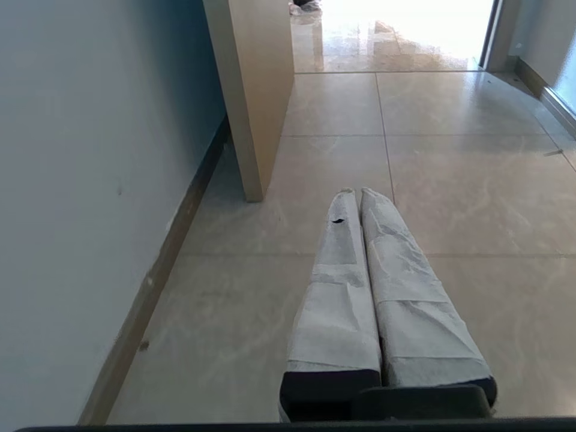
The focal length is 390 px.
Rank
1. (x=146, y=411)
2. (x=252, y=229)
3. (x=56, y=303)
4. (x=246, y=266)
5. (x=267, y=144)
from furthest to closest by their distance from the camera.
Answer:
1. (x=267, y=144)
2. (x=252, y=229)
3. (x=246, y=266)
4. (x=146, y=411)
5. (x=56, y=303)

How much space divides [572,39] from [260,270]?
4.626 feet

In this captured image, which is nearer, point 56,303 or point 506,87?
point 56,303

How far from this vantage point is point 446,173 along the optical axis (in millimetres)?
1234

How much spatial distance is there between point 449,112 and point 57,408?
60.43 inches

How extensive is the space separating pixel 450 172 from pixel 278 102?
2.180ft

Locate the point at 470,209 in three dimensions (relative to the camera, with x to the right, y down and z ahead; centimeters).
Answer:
(53.1, -2.0, 109.3)

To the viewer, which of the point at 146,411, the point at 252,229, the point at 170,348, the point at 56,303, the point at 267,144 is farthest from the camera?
the point at 267,144

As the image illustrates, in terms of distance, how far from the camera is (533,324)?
2.618 feet

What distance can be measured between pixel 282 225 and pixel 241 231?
11.4 centimetres

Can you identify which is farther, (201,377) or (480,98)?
(480,98)

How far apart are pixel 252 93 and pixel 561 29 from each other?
1.263 meters

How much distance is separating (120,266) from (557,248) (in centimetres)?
103.9

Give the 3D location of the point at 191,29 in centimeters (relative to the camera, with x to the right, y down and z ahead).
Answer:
(-28.9, -56.3, 121.8)

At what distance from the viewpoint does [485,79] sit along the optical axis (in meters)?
1.753

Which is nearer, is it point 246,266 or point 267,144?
point 246,266

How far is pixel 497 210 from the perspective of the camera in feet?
3.536

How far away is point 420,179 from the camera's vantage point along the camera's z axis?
1218 millimetres

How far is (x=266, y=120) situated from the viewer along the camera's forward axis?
4.035ft

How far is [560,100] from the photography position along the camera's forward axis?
1.420 metres

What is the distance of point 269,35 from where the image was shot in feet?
4.237

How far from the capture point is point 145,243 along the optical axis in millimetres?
916

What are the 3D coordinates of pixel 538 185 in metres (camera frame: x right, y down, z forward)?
(0.775, -0.094, 1.144)
